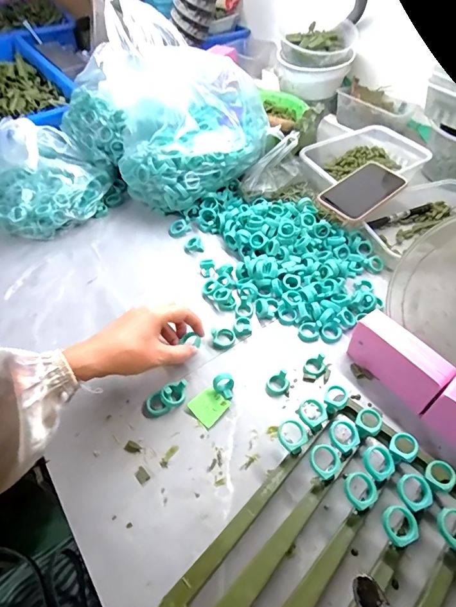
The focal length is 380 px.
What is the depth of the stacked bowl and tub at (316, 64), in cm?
83.0
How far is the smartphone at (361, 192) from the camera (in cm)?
61.6
